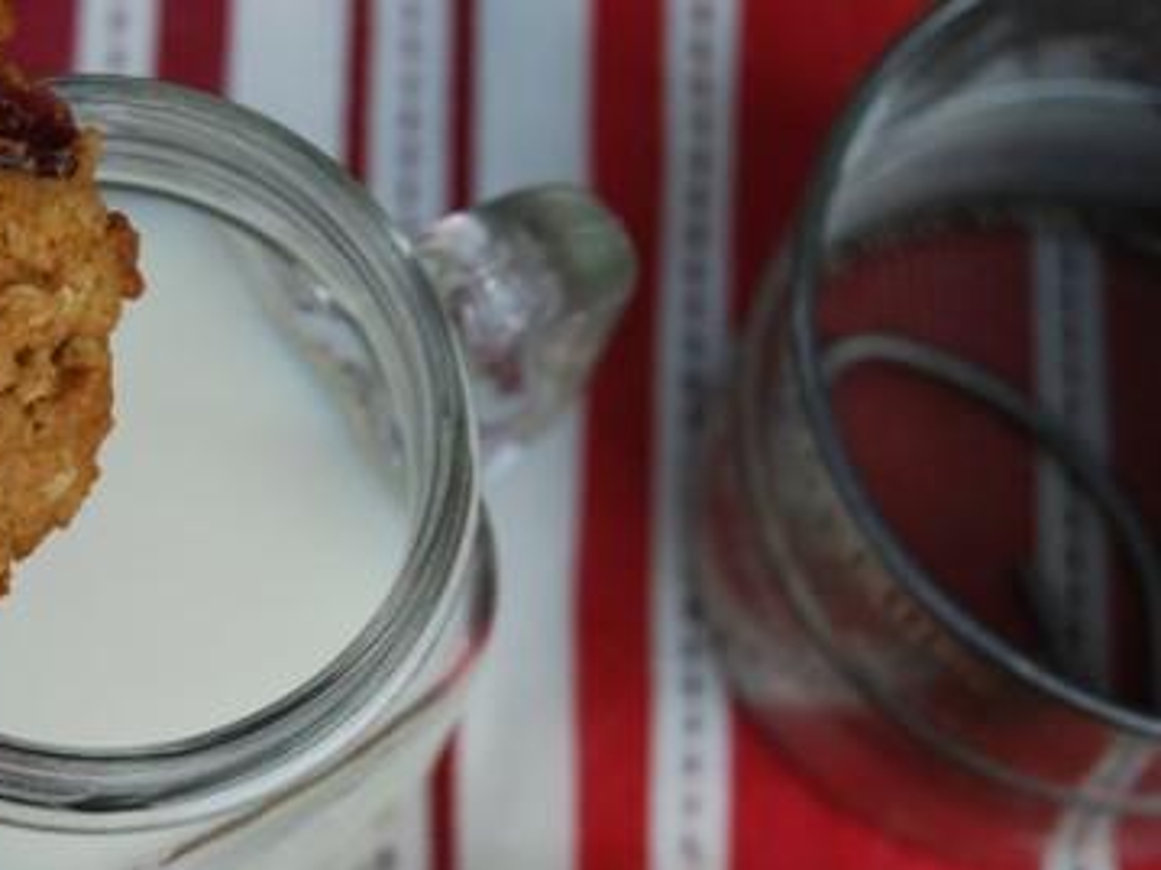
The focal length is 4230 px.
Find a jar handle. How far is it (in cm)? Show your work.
Position in the image: (531, 302)
Opposite edges: (499, 467), (544, 185)
Size in pixels = √((544 - 499)² + (467 - 185)²) = 286 px
Real size ≈ 3.1 cm
Depth = focal length × real size / size in pixels = 4230 × 3.1 / 286 = 45.8 cm
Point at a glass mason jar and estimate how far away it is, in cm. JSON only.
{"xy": [253, 797], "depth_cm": 43.7}
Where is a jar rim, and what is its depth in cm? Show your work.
Position in the image: (379, 645)
Opposite edges: (108, 806), (354, 185)
Size in pixels = √((354 - 108)² + (806 - 185)²) = 668 px
Real size ≈ 6.8 cm
Depth = focal length × real size / size in pixels = 4230 × 6.8 / 668 = 43.1 cm
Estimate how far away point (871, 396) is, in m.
0.558
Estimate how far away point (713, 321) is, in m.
0.558
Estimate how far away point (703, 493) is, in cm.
55.1
